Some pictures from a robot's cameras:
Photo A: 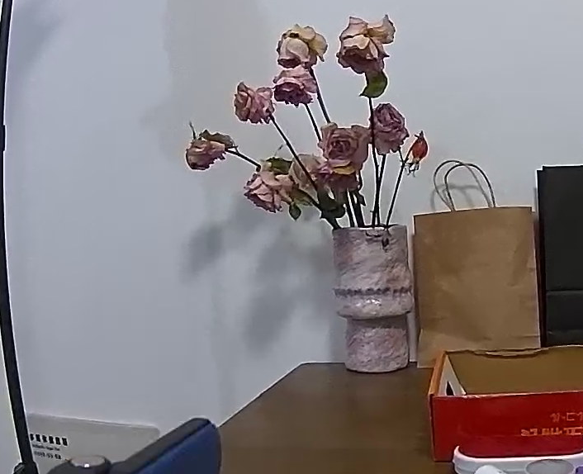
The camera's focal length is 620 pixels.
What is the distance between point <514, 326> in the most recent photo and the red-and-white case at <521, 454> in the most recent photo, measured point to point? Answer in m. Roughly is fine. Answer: 0.5 metres
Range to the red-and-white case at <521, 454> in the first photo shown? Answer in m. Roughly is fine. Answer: 0.5 metres
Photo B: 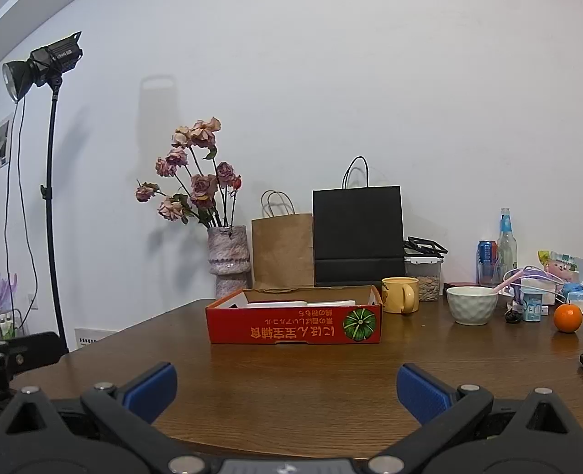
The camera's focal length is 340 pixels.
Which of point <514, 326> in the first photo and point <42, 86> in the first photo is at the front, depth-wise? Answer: point <514, 326> in the first photo
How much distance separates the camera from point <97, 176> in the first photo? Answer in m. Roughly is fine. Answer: 1.3 metres
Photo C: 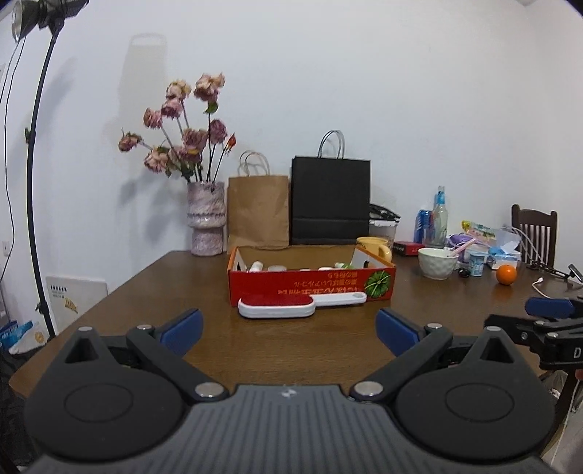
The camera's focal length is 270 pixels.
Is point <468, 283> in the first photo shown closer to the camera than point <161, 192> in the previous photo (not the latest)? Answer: yes
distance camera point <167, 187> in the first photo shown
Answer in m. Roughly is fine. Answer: 1.2 metres
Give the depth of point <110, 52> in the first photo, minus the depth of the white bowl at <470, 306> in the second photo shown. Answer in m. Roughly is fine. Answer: 0.7 metres
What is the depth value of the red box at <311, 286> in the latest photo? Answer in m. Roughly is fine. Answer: 0.5 metres
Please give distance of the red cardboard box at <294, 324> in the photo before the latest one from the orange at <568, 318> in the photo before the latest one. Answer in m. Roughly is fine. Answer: 0.5 metres
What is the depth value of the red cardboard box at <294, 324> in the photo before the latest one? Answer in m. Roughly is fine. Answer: 0.6 metres
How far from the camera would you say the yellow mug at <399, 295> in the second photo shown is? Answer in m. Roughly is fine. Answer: 0.8 metres
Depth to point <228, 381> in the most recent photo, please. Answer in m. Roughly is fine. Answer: 0.3 metres
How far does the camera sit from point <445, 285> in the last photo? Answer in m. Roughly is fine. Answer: 0.6 metres
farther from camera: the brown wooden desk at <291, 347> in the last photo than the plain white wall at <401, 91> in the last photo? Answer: no
